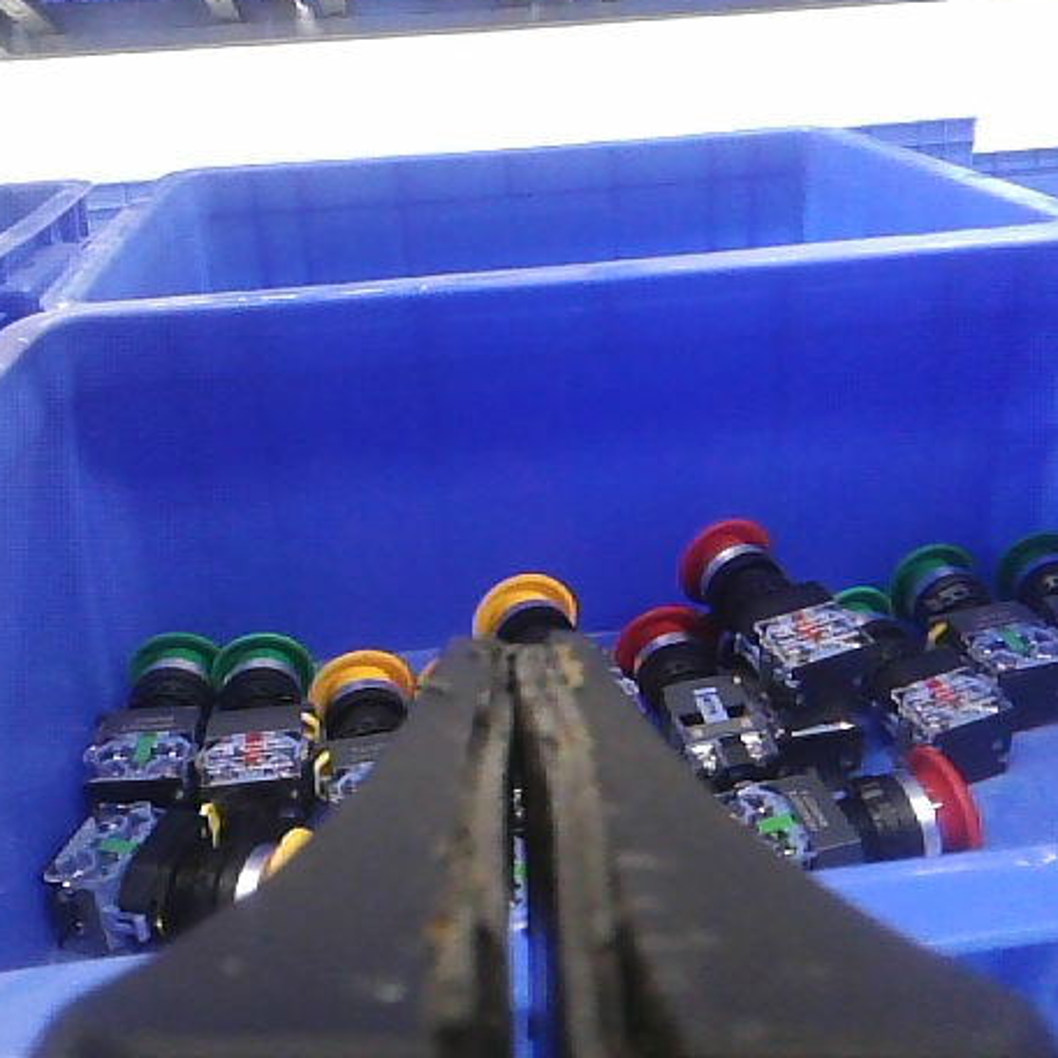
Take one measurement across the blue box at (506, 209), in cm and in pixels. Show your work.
Actual size ≈ 42.8 cm
Edge pixels: (96, 241), (968, 173)
Size in the image = sqrt((968 - 96)^2 + (241 - 173)^2) = 875 px
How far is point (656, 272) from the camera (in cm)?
42.7
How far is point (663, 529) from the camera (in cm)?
46.7
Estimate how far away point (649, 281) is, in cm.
42.6
